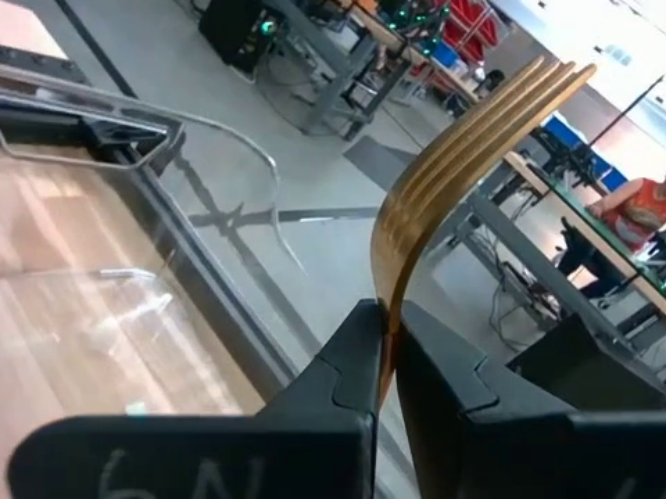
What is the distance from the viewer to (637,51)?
3783 millimetres

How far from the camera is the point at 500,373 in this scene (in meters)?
0.069

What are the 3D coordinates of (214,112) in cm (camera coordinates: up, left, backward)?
(73.3, 63.2, -242.2)

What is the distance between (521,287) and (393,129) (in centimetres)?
225.1

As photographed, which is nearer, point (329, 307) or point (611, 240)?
point (329, 307)

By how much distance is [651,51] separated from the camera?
3.667m

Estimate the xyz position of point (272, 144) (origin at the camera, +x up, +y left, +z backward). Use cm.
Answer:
(59.7, 33.9, -256.3)

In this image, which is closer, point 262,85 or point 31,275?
point 31,275

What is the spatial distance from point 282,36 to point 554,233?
233.4cm

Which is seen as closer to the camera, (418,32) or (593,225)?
(593,225)

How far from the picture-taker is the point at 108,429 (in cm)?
3.4

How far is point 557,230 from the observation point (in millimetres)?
2818

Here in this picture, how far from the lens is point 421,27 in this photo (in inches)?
119.70

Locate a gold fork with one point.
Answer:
(466, 154)

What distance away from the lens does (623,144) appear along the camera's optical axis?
3714mm

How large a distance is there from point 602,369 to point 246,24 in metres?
2.801

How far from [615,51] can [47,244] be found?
4983 mm

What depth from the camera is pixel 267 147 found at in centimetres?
249.5
